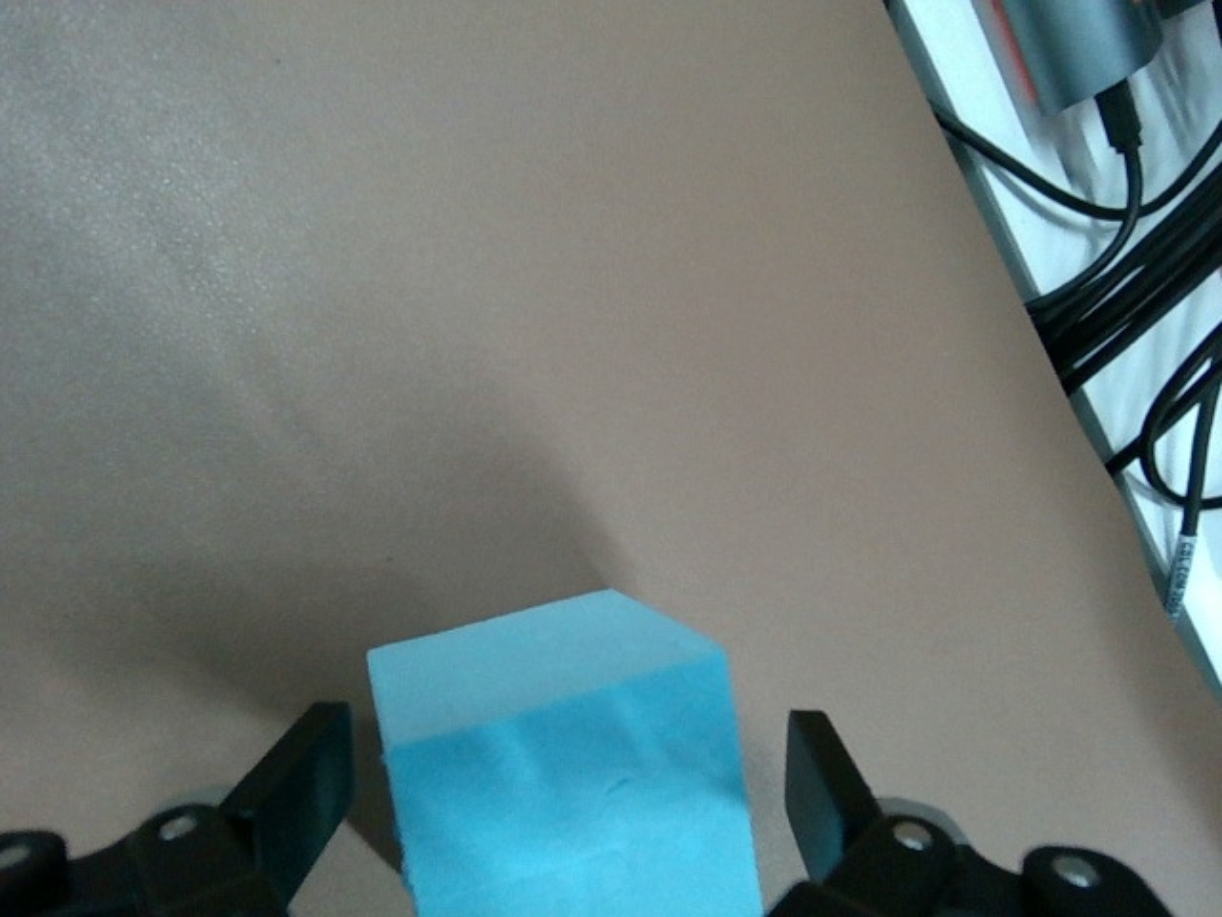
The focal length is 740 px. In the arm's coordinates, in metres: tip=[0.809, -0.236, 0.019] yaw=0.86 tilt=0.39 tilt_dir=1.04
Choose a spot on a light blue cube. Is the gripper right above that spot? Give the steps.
Light blue cube: pixel (558, 763)
Going straight down, the gripper lands at: (570, 746)
Offset right in the image ≈ -0.015 m
Offset up in the image ≈ 0.015 m (measured parallel to the ground, though from here the point appears below the landing spot)
Image right, in the arm's axes = (cos(yaw), sin(yaw)) = (cos(0.86), sin(0.86)) = (0.652, 0.758)
Image up, in the arm's axes = (-sin(yaw), cos(yaw)) = (-0.758, 0.652)
Move = offset right · image right + offset up · image up = -0.015 · (0.652, 0.758) + 0.015 · (-0.758, 0.652) = (-0.021, -0.002) m
Goal = tip + move = (0.809, -0.236) + (-0.021, -0.002) = (0.788, -0.238) m
Length of the move = √((-0.021)² + (-0.002)²) = 0.021 m
Lined up (within 0.02 m)? 0.021 ≥ 0.02, so no
